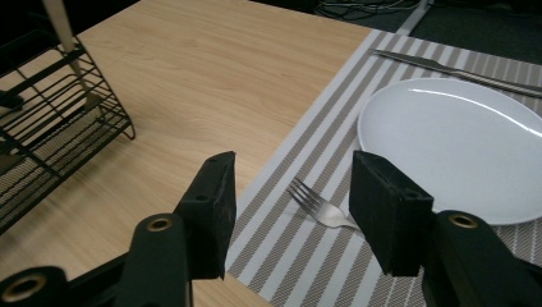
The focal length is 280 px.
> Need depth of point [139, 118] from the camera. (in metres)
0.375 m
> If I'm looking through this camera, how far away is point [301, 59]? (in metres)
0.432 m
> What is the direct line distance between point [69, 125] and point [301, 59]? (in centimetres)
33.5 cm
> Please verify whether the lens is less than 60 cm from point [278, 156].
yes
